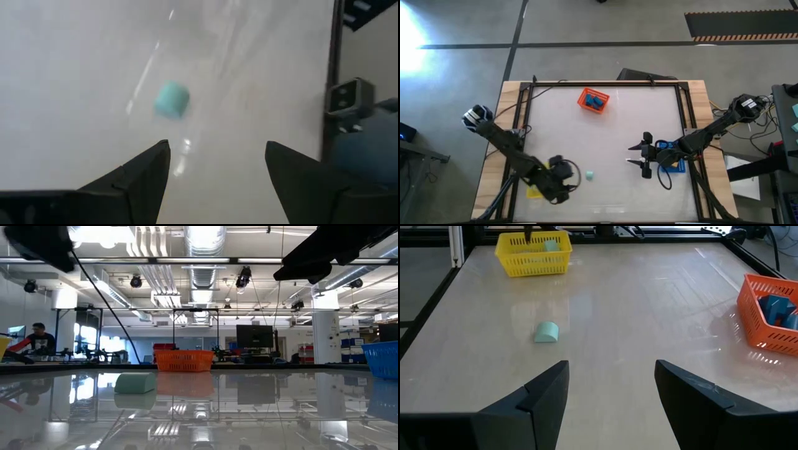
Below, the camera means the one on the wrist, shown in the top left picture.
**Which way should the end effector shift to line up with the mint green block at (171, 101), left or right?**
left

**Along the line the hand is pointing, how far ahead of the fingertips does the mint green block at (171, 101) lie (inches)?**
5.3

